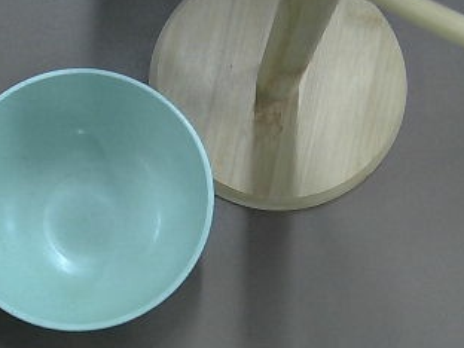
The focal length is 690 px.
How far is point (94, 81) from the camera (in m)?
0.354
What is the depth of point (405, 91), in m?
0.396
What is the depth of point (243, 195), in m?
0.390
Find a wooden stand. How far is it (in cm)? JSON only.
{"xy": [283, 64], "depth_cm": 34.8}
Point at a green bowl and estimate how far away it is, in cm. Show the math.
Location: (81, 194)
Opposite edges: (79, 69), (79, 329)
Size in the image = 329 − 69 = 260 px
Physical size ≈ 13.3 cm
Distance from the camera = focal length × physical size ÷ size in the image = 690 × 13.3 ÷ 260 = 35.3 cm
